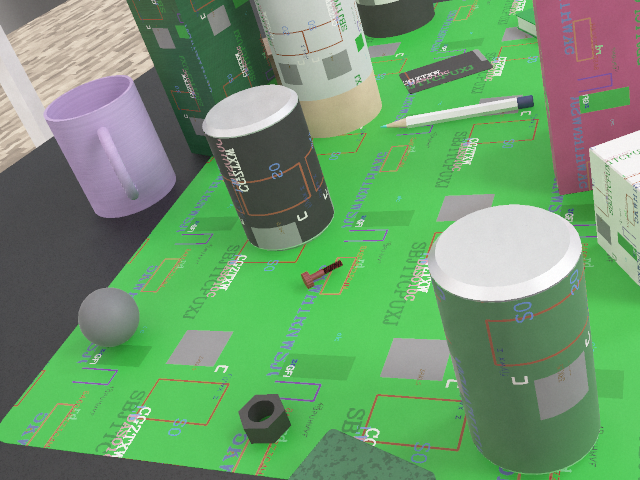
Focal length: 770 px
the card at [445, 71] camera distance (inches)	30.6
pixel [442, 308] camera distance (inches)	13.5
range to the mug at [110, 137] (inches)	25.9
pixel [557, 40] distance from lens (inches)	19.3
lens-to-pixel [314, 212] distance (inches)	23.1
